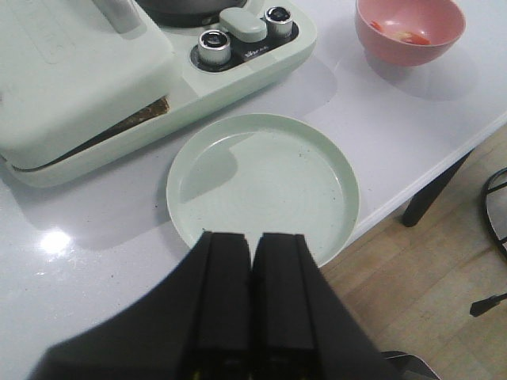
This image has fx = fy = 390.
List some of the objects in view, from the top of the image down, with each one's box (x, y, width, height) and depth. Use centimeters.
pink bowl: [355, 0, 110, 66]; 53.0 cm
light green plate: [166, 114, 193, 152]; 40.1 cm

